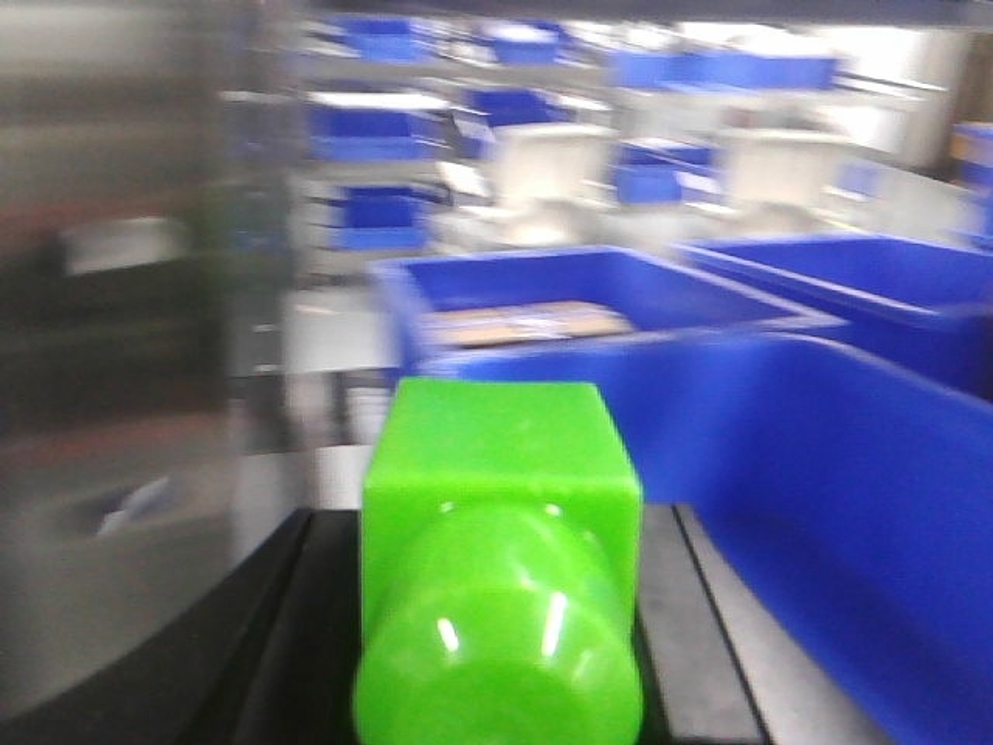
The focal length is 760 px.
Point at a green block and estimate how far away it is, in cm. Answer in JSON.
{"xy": [497, 441], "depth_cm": 9.9}
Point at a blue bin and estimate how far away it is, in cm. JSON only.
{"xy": [838, 464], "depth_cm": 58.0}
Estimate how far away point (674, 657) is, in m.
0.08
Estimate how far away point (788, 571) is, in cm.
58.1
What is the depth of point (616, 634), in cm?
7.9
